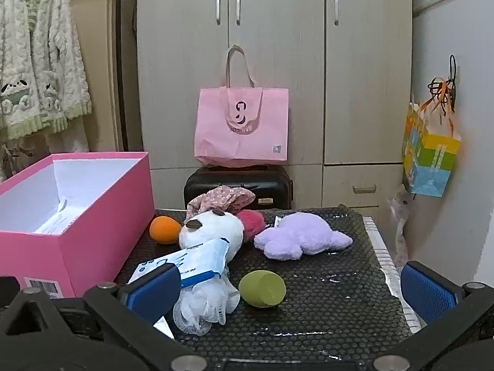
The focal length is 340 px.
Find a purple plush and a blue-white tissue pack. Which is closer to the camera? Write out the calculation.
Purple plush: at (300, 234), depth ≈ 44.1 cm
Blue-white tissue pack: at (198, 263), depth ≈ 34.1 cm
Comparison: 34.1 < 44.1
Closer: blue-white tissue pack
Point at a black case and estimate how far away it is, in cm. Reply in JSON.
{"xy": [270, 183], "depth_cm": 111.5}
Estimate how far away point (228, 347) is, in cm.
29.7
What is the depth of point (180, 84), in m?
1.176
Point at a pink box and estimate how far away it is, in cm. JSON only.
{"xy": [32, 223], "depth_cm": 45.0}
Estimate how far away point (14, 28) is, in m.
0.779
